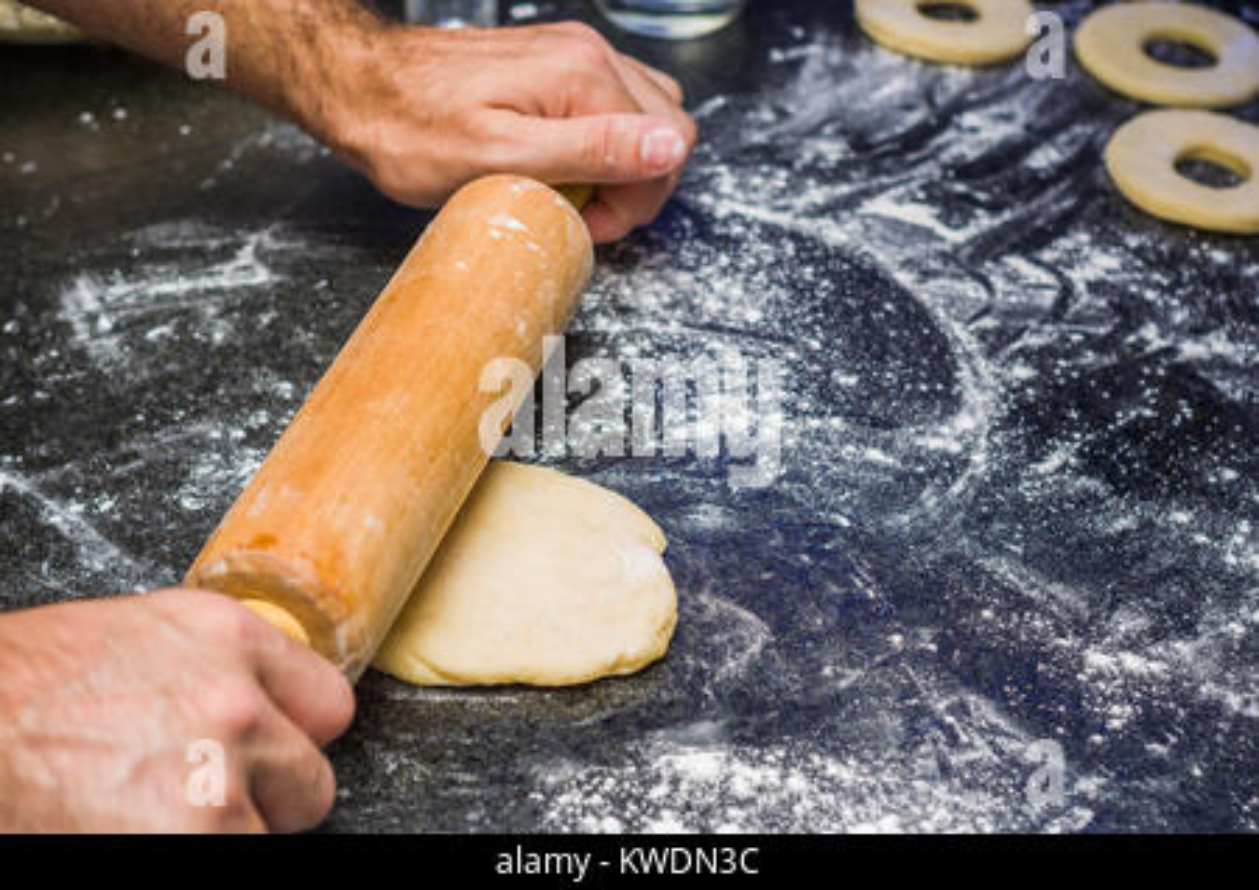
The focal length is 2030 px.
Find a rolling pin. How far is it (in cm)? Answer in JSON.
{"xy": [398, 424], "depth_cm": 77.8}
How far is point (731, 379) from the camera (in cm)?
93.1
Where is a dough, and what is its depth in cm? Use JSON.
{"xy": [535, 589], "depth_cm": 81.5}
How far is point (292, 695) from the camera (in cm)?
71.2
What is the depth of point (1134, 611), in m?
0.84
